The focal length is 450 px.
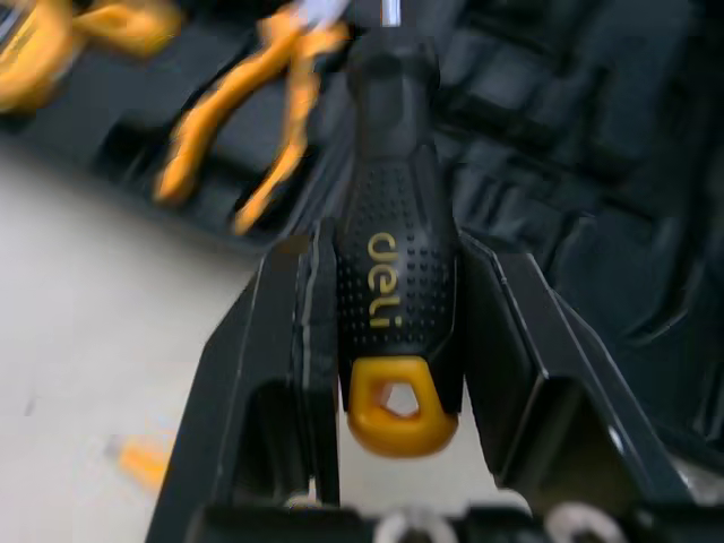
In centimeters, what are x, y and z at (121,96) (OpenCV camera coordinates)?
(-11.1, -7.9, 20.2)

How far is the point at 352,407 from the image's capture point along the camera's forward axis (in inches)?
2.90

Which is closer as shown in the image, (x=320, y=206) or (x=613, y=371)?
(x=613, y=371)

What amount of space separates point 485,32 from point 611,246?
0.12m

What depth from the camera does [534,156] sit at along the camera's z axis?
19.5 centimetres

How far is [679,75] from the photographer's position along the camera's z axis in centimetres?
20.6

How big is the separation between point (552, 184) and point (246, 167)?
134 millimetres

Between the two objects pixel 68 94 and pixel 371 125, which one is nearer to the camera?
pixel 371 125

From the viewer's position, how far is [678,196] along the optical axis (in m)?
0.19

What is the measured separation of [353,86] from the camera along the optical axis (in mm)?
101

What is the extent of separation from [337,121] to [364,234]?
132mm

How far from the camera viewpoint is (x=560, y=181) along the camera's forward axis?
0.19 meters

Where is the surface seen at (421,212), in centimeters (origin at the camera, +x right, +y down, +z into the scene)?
(1.1, -1.0, 7.9)

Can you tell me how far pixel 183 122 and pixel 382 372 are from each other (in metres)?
0.17

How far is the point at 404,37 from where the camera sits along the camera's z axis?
3.88 inches

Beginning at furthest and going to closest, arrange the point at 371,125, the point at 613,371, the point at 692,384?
the point at 692,384, the point at 371,125, the point at 613,371

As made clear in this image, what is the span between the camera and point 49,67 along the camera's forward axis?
0.20 meters

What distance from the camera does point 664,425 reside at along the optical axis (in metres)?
0.16

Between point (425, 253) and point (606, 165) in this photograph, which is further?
point (606, 165)

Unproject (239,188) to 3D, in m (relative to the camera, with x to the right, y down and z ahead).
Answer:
(-0.052, -0.034, 0.187)

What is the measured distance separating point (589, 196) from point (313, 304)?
0.17 metres

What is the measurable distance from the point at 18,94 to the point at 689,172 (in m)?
0.30

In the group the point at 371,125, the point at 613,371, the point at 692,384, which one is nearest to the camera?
the point at 613,371
